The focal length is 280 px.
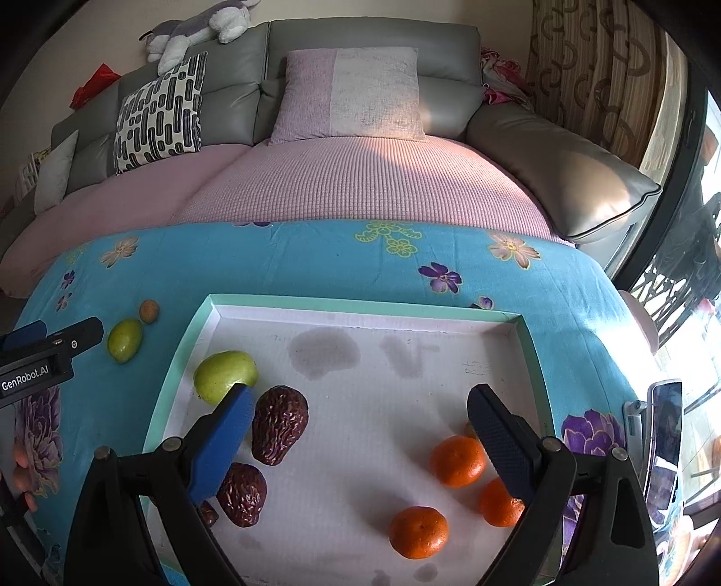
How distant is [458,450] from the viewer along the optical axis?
15.0 cm

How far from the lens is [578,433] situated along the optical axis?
0.553 ft

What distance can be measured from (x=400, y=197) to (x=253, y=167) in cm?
32.7

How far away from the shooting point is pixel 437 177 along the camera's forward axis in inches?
17.52

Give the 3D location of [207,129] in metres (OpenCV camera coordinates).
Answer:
(-0.517, -0.615, 0.684)

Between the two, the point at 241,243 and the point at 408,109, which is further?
the point at 408,109

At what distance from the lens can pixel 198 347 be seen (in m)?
0.215

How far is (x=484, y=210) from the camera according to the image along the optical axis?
0.412m

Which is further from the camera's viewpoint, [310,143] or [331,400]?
[310,143]

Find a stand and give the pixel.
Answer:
(635, 432)

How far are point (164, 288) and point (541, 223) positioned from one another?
0.610 meters

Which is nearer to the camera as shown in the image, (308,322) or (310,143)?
(308,322)

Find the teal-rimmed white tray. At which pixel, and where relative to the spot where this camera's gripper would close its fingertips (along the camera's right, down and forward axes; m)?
(361, 304), offset (0.001, -0.041, 0.102)

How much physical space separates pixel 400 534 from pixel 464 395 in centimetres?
12.1

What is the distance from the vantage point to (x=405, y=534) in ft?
0.389

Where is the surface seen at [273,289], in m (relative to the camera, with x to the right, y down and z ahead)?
(-0.088, -0.022, 0.276)

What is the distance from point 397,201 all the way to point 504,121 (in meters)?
0.559

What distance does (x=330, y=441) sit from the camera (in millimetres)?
181

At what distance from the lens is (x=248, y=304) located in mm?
234
